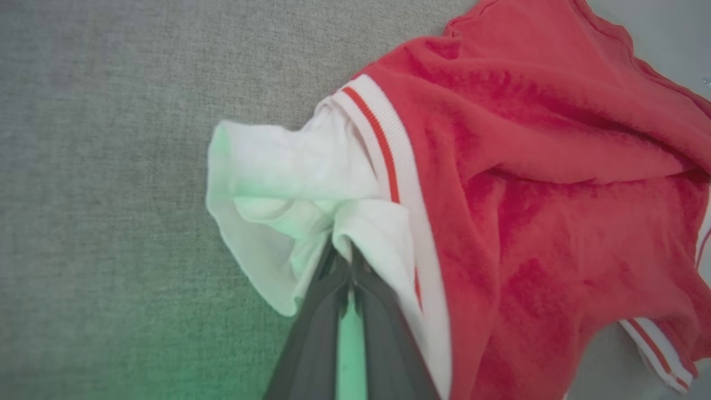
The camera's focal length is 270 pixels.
Which is further into the scene, the surface at <299, 378> or the surface at <143, 126>? the surface at <143, 126>
Which is further into the scene, the surface at <124, 164> or the surface at <586, 148>? the surface at <586, 148>
From the camera, how far is the surface at <93, 77>? Roughly is fine. approx. 3 inches
what's the real distance the surface at <248, 291> to the surface at <586, 148>
Roughly is fine. approx. 7 inches
Range to the surface at <248, 291>? Roughly is fine. approx. 4 inches
What is the distance between the camera and the surface at <145, 18>? Roughly is fine. approx. 4 inches
distance from the surface at <124, 164> to the surface at <299, 378>? Roughly is fine. approx. 3 inches
How far would I have to move to get from the surface at <145, 18> to the surface at <143, 126> in a straight line? Roughly is fine. approx. 2 inches
